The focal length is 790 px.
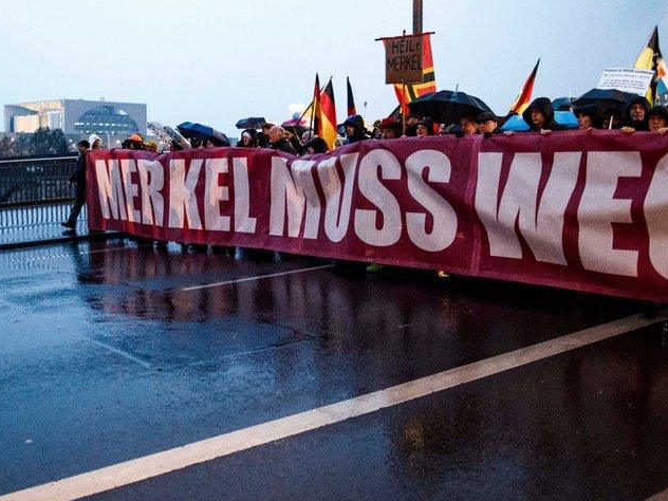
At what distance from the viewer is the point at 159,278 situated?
10.4 metres

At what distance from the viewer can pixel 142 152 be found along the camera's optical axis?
14.0 meters

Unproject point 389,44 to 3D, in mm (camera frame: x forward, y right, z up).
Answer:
(12726, 893, 3315)

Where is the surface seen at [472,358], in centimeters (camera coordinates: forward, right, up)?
(625, 109, -85)

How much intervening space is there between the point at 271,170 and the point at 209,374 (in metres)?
5.76

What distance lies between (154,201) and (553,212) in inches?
305

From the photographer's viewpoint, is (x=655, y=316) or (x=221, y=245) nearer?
(x=655, y=316)

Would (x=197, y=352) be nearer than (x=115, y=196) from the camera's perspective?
Yes

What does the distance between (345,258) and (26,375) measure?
4.85m

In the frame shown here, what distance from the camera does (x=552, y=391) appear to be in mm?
5419

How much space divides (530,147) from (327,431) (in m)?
4.63

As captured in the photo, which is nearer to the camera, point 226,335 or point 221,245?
point 226,335

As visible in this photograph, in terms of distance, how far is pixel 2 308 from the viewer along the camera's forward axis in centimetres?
862

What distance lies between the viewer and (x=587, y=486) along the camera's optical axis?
3945mm

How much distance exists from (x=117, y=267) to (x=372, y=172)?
412 cm

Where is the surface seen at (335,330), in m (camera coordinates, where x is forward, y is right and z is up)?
(7.29, 0.01, -0.73)

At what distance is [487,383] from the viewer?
5624mm

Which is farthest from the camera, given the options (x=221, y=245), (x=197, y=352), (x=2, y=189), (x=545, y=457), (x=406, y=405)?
(x=2, y=189)

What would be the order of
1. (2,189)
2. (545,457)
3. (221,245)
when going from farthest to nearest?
(2,189), (221,245), (545,457)

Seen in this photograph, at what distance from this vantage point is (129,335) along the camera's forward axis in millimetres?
7211

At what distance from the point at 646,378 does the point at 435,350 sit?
163cm

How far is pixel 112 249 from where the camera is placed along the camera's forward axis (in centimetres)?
1353

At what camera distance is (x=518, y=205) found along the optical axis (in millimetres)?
8295
